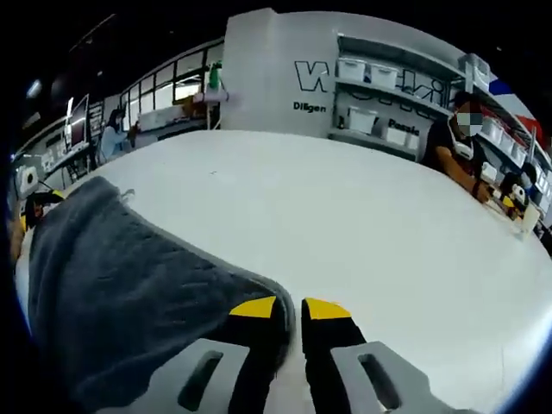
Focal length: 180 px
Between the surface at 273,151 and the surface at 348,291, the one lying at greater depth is the surface at 273,151.
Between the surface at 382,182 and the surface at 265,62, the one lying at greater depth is the surface at 265,62.
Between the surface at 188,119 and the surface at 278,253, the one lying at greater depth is the surface at 188,119.
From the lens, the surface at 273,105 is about 2219 mm away.
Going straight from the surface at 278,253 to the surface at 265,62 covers 2765 mm.
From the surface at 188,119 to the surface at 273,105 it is 1232 mm.
